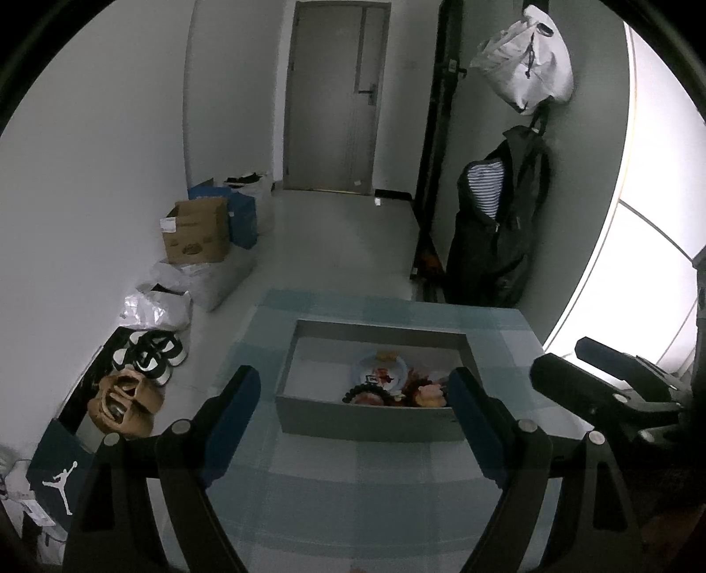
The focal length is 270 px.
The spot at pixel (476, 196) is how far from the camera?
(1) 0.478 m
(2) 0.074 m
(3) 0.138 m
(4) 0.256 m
1

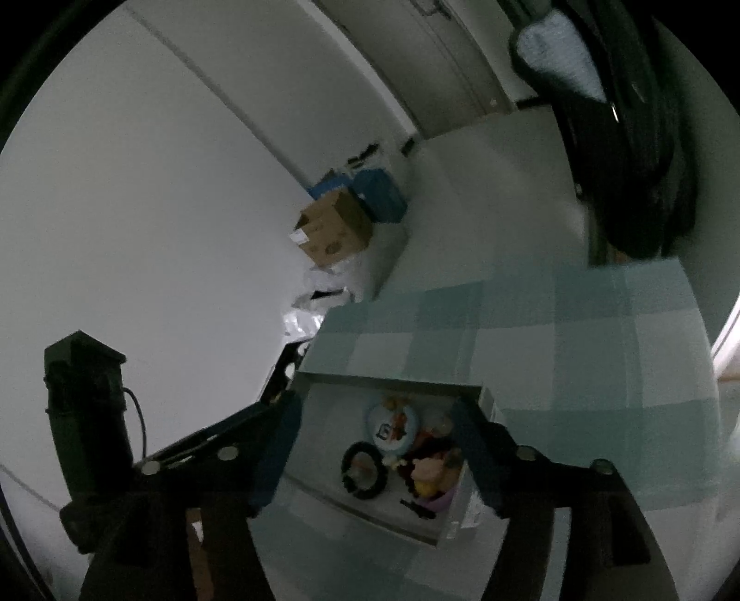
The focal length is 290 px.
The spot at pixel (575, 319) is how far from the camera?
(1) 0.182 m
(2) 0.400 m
1

